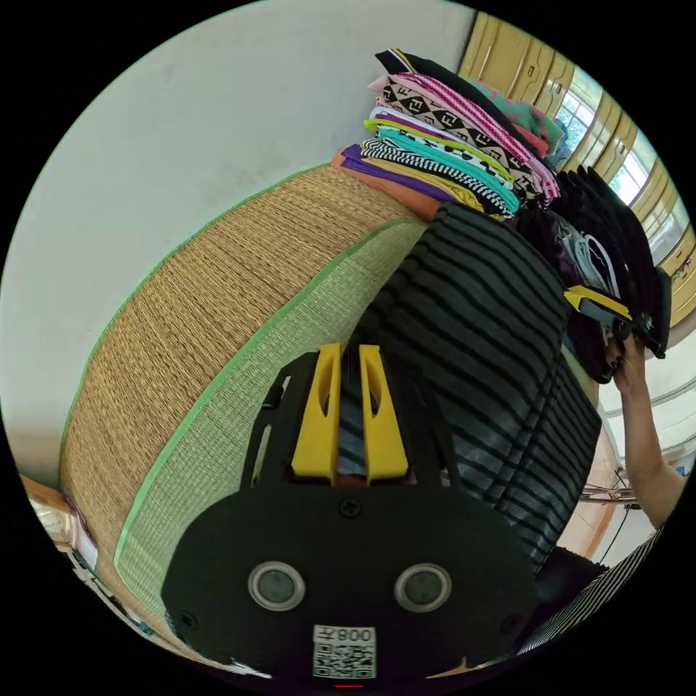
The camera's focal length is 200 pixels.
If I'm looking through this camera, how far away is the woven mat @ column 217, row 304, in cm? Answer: Approx. 20.7 cm
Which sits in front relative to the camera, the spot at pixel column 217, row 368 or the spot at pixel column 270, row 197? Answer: The spot at pixel column 217, row 368
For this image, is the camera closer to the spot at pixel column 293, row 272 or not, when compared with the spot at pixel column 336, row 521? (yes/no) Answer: No
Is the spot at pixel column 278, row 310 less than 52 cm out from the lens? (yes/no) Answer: Yes
